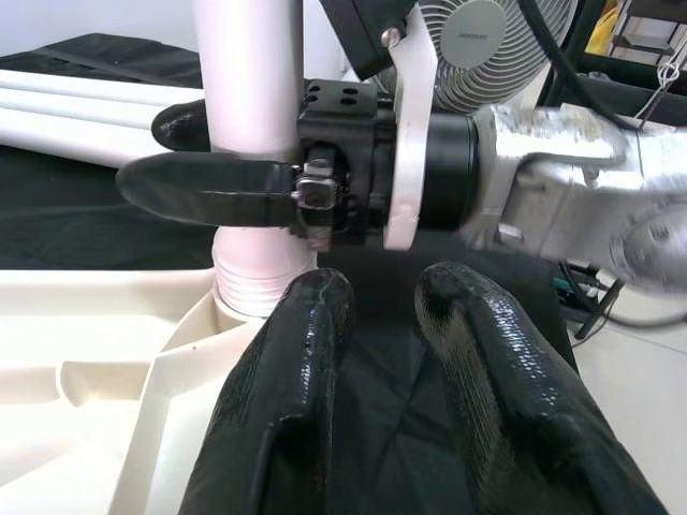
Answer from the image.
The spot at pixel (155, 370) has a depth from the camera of 0.172 m.
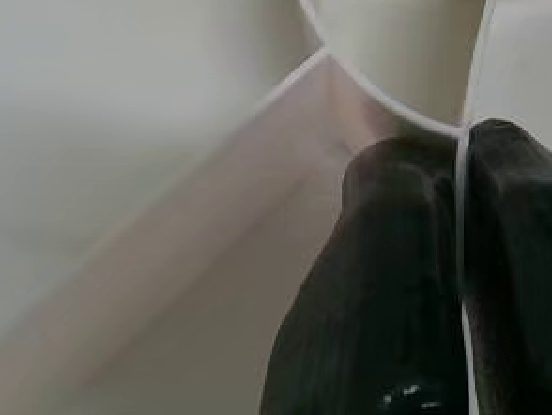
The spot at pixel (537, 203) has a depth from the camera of 0.070 m.
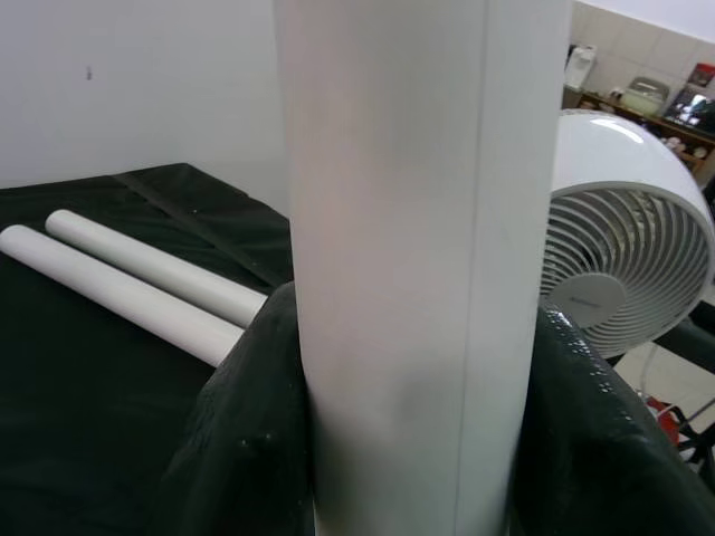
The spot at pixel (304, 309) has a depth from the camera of 0.062 m.
